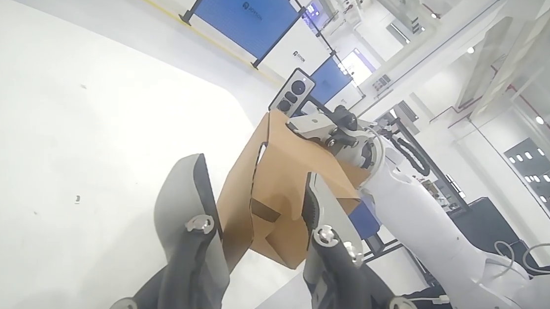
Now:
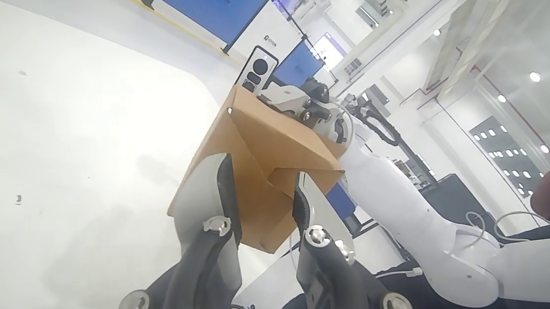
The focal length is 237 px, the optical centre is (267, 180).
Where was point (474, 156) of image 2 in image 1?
[509, 180]
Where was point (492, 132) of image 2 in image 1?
[528, 155]
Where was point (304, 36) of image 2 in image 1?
[332, 51]
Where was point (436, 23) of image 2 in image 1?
[469, 41]
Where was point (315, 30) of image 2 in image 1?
[344, 46]
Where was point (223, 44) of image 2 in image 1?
[253, 58]
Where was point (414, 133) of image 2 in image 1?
[444, 152]
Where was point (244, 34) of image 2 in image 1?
[274, 49]
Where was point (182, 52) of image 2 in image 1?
[214, 66]
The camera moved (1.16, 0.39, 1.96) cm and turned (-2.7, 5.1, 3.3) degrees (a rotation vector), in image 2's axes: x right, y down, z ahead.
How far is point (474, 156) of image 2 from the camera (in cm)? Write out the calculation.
Match in image 1: (509, 180)
Lens distortion: too large to triangulate
Depth ≈ 617.5 cm
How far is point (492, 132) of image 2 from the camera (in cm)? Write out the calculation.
Match in image 1: (528, 155)
Lens distortion: too large to triangulate
Depth ≈ 599.6 cm
